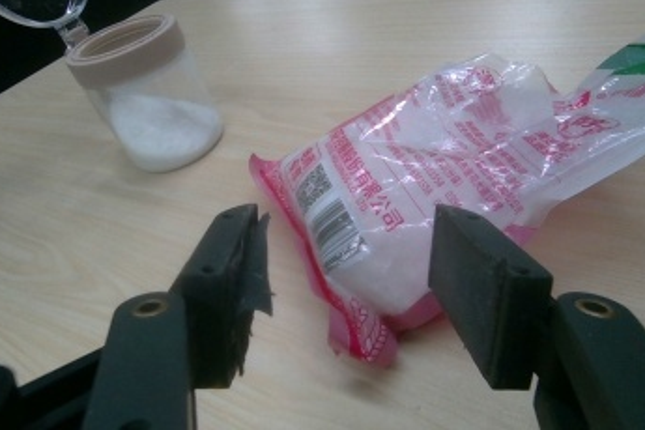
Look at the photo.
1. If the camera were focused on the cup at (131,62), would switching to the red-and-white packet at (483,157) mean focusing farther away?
No.
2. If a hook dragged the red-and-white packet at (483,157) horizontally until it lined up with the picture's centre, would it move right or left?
Left.
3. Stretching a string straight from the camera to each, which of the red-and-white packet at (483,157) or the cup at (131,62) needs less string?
The red-and-white packet.
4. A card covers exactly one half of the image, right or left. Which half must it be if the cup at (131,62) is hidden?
Left.
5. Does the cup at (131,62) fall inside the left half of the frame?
Yes.
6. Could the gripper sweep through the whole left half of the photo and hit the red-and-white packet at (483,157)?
No.
